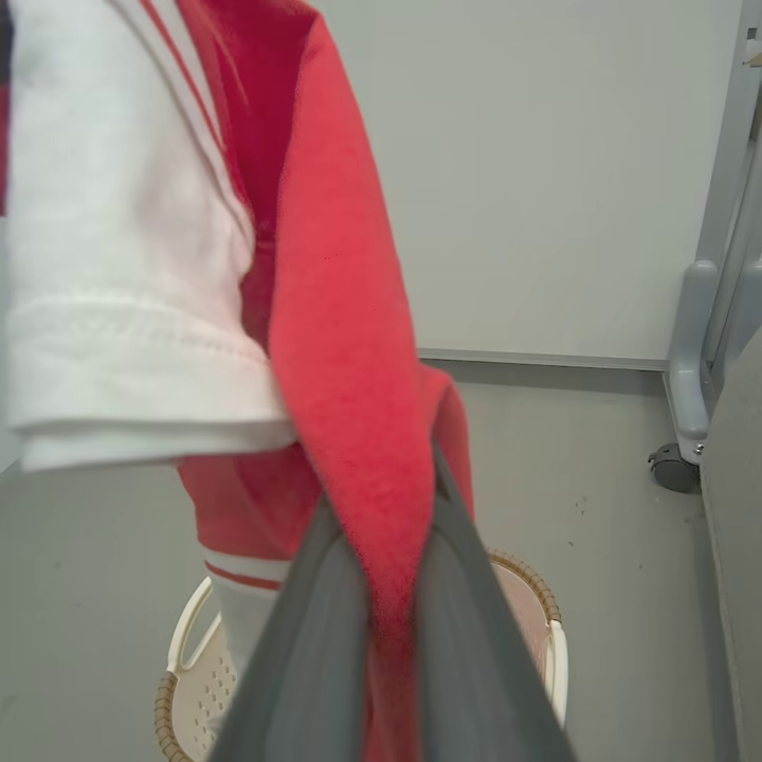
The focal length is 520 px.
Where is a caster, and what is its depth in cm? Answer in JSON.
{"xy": [675, 474], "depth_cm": 65.6}
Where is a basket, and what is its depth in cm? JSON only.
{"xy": [191, 696], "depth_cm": 42.3}
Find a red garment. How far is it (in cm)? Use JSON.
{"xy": [323, 289], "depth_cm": 9.3}
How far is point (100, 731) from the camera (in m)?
0.532
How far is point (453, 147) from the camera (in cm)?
69.6
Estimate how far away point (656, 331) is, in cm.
75.1
